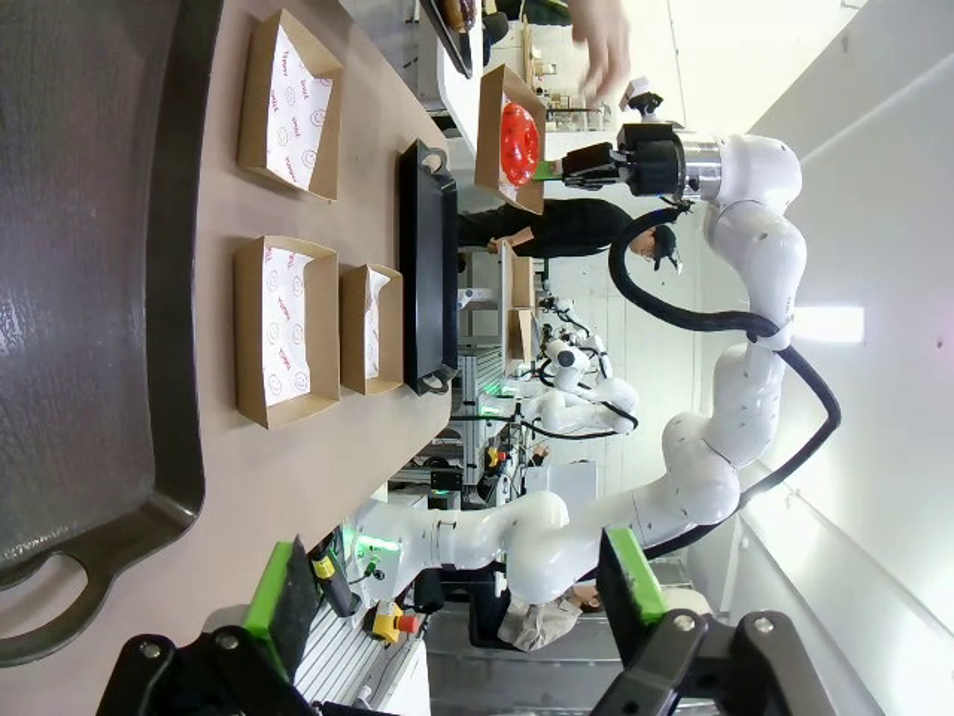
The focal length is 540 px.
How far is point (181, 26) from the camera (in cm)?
27.2
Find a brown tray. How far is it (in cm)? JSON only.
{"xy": [100, 451], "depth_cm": 25.1}
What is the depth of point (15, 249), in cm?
18.9
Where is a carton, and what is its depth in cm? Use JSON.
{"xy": [501, 81], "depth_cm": 51.8}
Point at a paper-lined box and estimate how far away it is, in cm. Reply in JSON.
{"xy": [286, 276], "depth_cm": 45.7}
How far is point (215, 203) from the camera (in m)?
0.366
